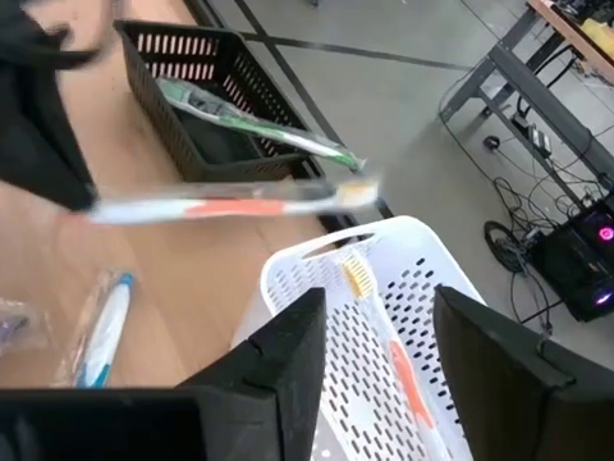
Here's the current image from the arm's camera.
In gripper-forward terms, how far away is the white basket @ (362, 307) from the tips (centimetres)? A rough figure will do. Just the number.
14
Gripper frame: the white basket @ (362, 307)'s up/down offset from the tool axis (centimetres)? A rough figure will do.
down: 8
